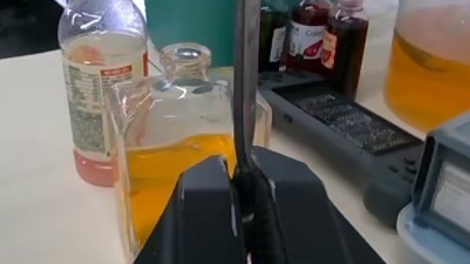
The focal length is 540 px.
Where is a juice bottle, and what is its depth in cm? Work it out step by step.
Pixel: (311, 15)
Edge pixels: (297, 6), (331, 12)
Span in pixels = √((331 − 297)² + (12 − 6)²) = 35 px
Real span ≈ 3.4 cm
Depth = focal length × real span / span in pixels = 540 × 3.4 / 35 = 52.5 cm
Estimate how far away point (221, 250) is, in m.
0.067
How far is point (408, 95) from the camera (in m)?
0.502
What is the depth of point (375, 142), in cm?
43.2
